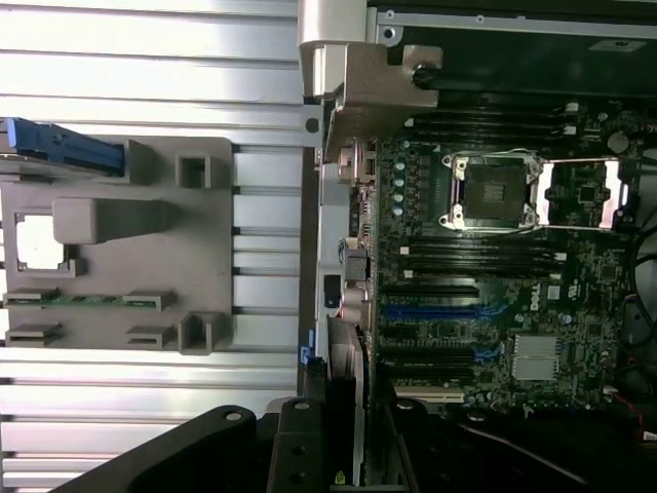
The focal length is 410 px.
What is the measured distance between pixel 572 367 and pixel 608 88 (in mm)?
263

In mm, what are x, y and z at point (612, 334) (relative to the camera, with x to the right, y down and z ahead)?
(284, 83, 399)

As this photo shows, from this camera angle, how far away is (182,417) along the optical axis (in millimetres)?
419

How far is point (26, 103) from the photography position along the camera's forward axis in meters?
0.38

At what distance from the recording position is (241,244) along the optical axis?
1.313 feet

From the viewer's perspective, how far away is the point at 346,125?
126mm

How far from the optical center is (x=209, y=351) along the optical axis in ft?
1.20

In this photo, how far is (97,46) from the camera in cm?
37.5

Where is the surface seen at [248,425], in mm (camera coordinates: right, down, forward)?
(-19, 42, 98)

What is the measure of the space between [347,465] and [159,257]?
1.064ft

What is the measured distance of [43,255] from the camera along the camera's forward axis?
0.37 m

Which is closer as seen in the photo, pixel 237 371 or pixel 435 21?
pixel 435 21

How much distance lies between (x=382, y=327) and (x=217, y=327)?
15.7cm

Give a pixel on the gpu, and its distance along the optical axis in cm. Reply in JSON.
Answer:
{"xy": [354, 395], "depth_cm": 12.7}

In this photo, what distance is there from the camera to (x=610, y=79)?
1.059 ft

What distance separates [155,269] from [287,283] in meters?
0.13

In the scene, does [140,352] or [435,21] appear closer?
[435,21]

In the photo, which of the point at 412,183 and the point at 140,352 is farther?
the point at 140,352
